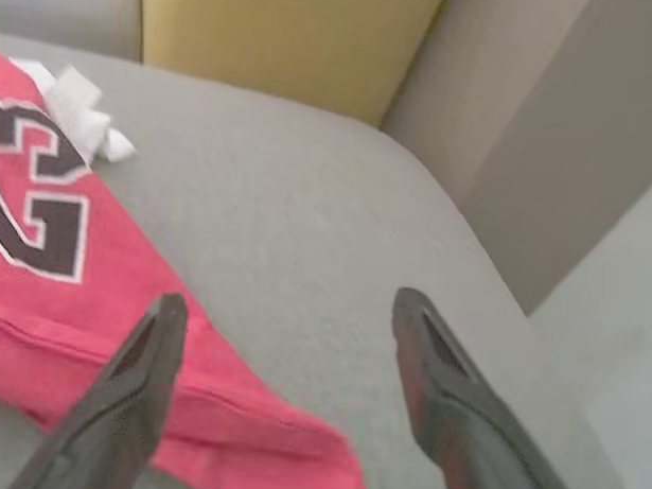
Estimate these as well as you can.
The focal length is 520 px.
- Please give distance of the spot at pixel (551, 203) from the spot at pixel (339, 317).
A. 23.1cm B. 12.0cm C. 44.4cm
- C
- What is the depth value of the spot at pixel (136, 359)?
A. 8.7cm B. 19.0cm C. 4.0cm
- A
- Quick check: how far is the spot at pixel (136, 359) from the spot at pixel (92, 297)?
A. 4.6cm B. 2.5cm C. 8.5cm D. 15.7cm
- D
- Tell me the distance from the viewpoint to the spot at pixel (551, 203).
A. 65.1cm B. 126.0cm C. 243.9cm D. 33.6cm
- A
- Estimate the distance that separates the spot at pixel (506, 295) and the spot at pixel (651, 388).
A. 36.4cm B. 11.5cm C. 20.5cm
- A
